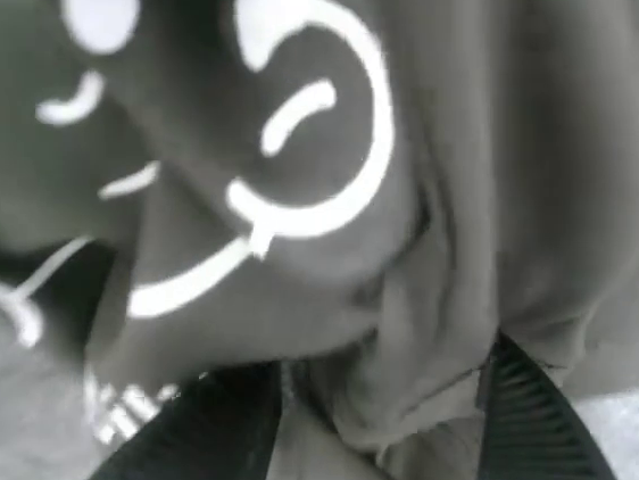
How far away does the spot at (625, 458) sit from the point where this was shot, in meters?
~0.139 meters.
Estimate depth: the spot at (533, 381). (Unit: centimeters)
~10.0 centimeters.
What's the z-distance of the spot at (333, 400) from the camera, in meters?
~0.116 meters.
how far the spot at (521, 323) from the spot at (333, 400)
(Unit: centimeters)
~4.6 centimeters.
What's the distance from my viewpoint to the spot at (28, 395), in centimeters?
~14.5 centimeters.
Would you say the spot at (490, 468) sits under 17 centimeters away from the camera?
Yes.
